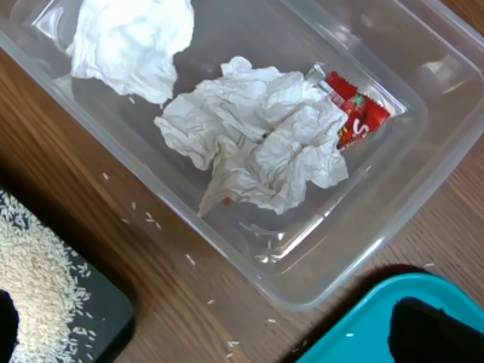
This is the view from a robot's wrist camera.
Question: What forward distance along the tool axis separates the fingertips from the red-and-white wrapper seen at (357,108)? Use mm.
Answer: The red-and-white wrapper seen at (357,108) is 200 millimetres ahead.

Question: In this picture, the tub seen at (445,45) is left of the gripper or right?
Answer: The tub seen at (445,45)? right.

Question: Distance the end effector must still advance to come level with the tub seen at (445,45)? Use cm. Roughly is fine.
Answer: Something like 17 centimetres.

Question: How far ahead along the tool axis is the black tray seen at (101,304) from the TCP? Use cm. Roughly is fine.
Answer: About 17 centimetres along the axis.

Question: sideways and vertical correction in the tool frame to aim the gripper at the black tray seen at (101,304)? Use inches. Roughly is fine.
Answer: In gripper coordinates, pointing the fingers straight at the black tray seen at (101,304) calls for a shift of 3 inches to the left and 7 inches down.

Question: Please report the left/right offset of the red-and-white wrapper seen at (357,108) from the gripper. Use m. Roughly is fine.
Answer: About 0.11 metres to the right.

